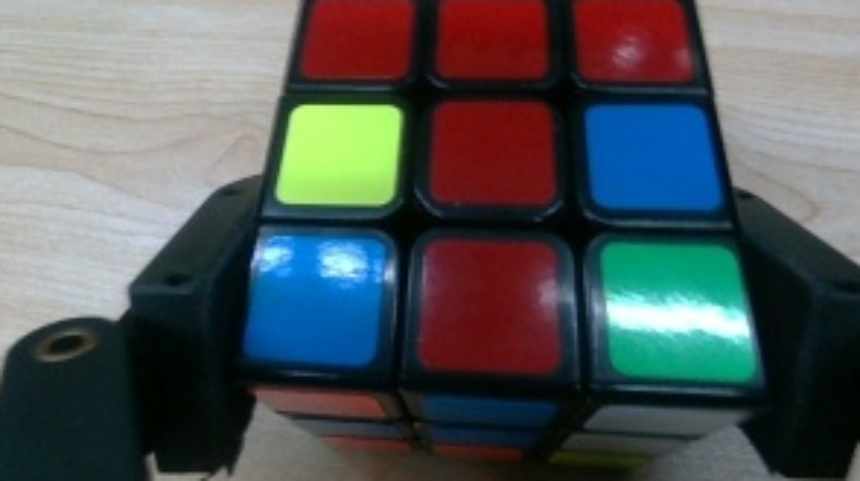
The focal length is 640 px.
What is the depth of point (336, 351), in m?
0.065
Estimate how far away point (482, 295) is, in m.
0.066
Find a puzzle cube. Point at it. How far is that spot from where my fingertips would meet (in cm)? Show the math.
Where the fingertips would meet: at (462, 225), depth ≈ 11.2 cm
Puzzle cube: at (491, 196), depth ≈ 7.2 cm
Ahead = object depth - fingertip depth = 7.2 - 11.2 = -4.0 cm
Right of the fingertips ≈ 0.0 cm
Down from the fingertips ≈ -0.6 cm
Total distance = √(ahead² + right² + down²) = √((-4.0)² + 0.0² + (-0.6)²) = 4.0 cm
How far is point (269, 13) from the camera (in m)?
0.169
